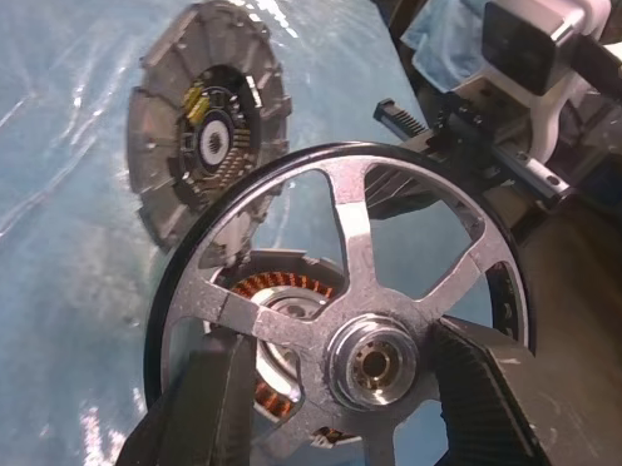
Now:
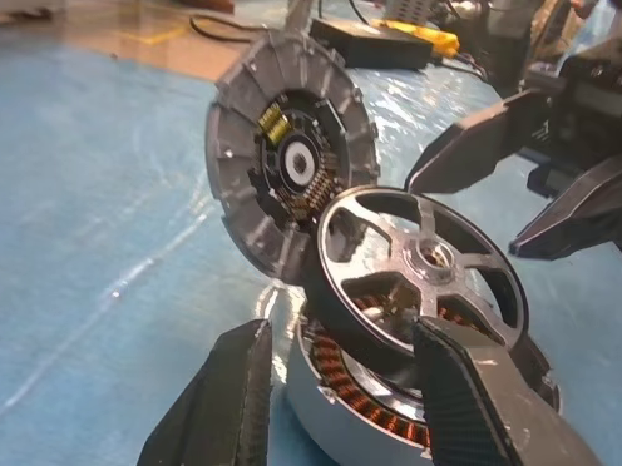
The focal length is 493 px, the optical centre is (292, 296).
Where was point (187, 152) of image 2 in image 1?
[57, 53]
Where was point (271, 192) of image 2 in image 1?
[185, 176]
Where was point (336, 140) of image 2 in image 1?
[251, 117]
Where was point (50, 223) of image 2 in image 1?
out of view
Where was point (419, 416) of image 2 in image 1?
[309, 404]
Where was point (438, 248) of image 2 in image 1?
moved
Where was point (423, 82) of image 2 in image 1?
out of view
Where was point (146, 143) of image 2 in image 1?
[3, 32]
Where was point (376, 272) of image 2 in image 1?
moved
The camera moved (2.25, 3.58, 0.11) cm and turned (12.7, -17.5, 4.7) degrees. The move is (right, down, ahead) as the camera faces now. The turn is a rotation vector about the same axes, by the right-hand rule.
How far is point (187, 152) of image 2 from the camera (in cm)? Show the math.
In image 1: (57, 53)
Lens distortion: too large to triangulate
Depth by eye: about 36.1 cm
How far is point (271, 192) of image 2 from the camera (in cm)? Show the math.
In image 1: (185, 176)
Lens distortion: small
Without the rotation = (185, 176) rotated by (-12.7, 17.5, -4.7) degrees = (334, 292)
Shift in y = 292 - 192 = 100 px
Pixels from centre = 292 - 296 = -4 px
Depth = (focal length * move down - pixels from centre * move ahead) / shift = (493 * 3.58 - (-4) * 0.11) / 100 = (1764.94 - (-0.44)) / 100 = 1765.38 / 100 = 17.7 cm
